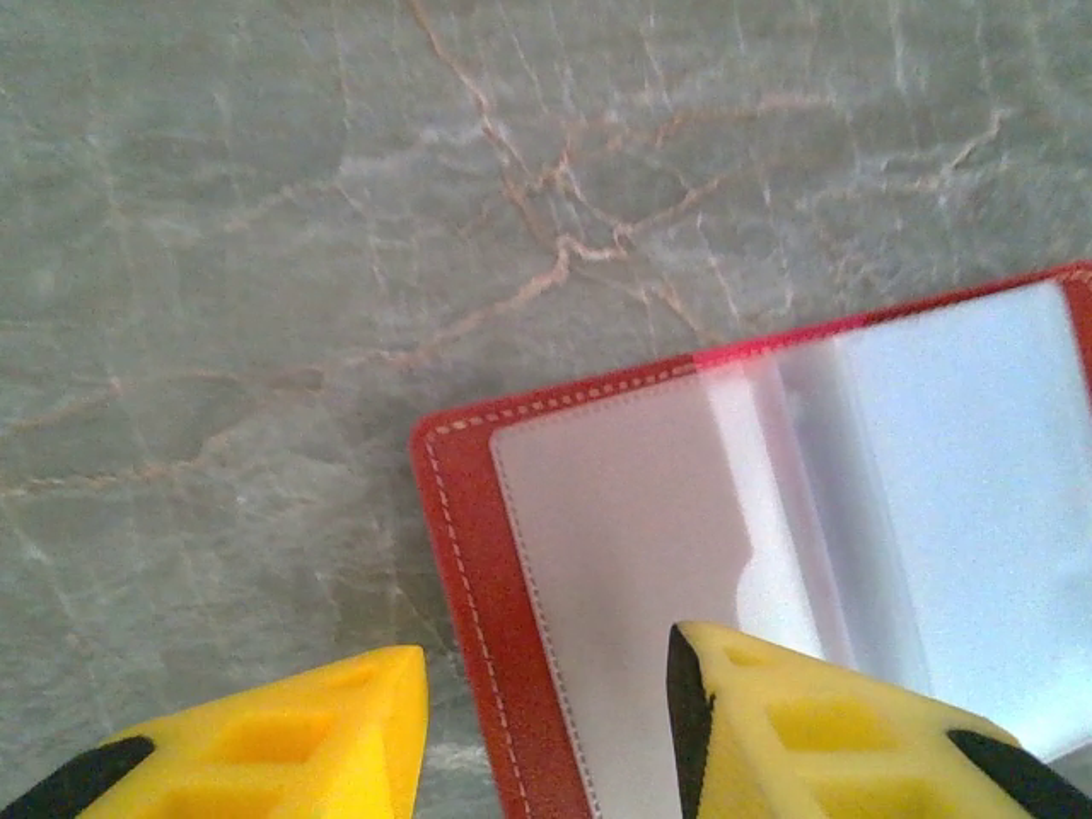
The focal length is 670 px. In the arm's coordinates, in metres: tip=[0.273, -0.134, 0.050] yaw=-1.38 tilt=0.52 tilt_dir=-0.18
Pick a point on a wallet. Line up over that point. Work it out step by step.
Wallet: pixel (859, 490)
Spot straight below the gripper: (512, 602)
Offset right in the picture ≈ 0.073 m
Offset up in the picture ≈ 0.019 m
Picture right, in the arm's axes = (cos(yaw), sin(yaw)) = (cos(-1.38), sin(-1.38)) = (0.190, -0.982)
Picture up, in the arm's axes = (-sin(yaw), cos(yaw)) = (0.982, 0.190)
Move = offset right × picture right + offset up × picture up = 0.073 × (0.190, -0.982) + 0.019 × (0.982, 0.190) = (0.033, -0.068) m
Goal = tip + move = (0.273, -0.134) + (0.033, -0.068) = (0.306, -0.202) m
Distance to move = √(0.033² + (-0.068)²) = 0.076 m
Lined up before the move (within 0.02 m)? 0.076 ≥ 0.02, so no
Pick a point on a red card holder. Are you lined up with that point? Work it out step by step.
Red card holder: pixel (524, 712)
Spot straight below the gripper: (512, 602)
Offset right in the picture ≈ 0.002 m
Offset up in the picture ≈ -0.021 m
Picture right, in the arm's axes = (cos(yaw), sin(yaw)) = (cos(-1.38), sin(-1.38)) = (0.190, -0.982)
Picture up, in the arm's axes = (-sin(yaw), cos(yaw)) = (0.982, 0.190)
Move = offset right × picture right + offset up × picture up = 0.002 × (0.190, -0.982) + (-0.021) × (0.982, 0.190) = (-0.020, -0.006) m
Goal = tip + move = (0.273, -0.134) + (-0.020, -0.006) = (0.253, -0.140) m
Distance to move = √((-0.020)² + (-0.006)²) = 0.021 m
Lined up (within 0.02 m)? 0.021 ≥ 0.02, so no
